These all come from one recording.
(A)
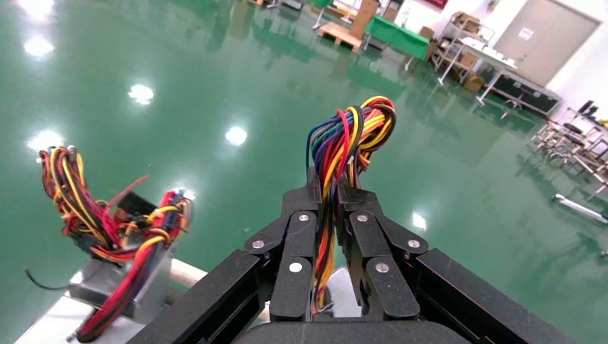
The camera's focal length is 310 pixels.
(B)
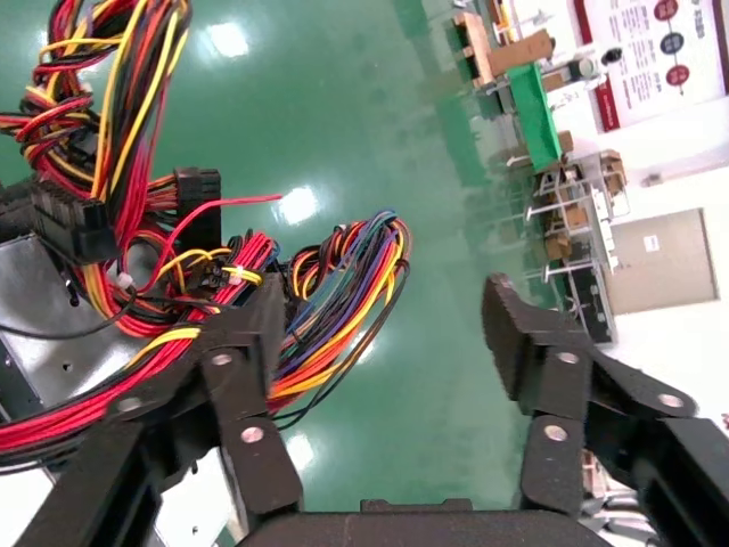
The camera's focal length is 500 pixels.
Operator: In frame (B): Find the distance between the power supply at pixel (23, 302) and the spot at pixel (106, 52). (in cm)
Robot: 10.5 cm.
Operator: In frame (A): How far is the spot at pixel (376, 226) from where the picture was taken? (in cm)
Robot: 10.9 cm.
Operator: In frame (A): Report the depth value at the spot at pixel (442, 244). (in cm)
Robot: 229.0 cm.
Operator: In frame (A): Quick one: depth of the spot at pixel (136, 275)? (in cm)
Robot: 27.0 cm.
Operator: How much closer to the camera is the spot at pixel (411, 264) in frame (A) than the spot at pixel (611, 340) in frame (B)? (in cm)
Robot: 625.4 cm.
